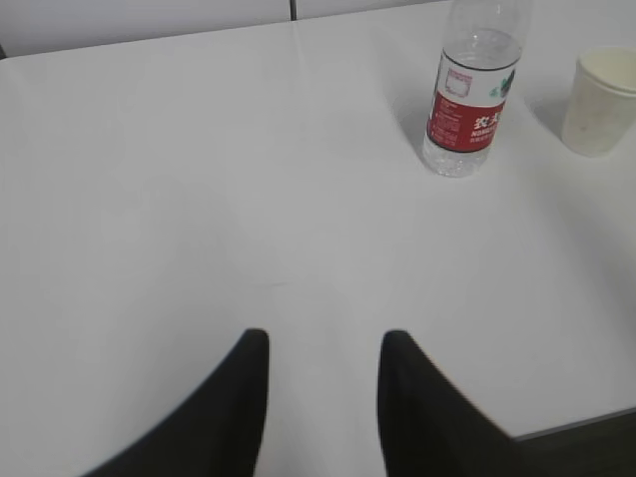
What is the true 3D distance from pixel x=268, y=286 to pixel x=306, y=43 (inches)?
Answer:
It comes to 14.8 inches.
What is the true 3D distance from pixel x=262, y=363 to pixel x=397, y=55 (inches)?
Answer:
It comes to 22.8 inches.
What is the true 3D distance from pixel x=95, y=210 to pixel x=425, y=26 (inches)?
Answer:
It comes to 18.7 inches.
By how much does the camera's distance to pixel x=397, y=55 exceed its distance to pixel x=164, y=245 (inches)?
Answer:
About 6.9 inches further away.
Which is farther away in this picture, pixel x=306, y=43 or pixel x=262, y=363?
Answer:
Probably pixel x=306, y=43.
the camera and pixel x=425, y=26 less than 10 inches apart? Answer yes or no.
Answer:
No.
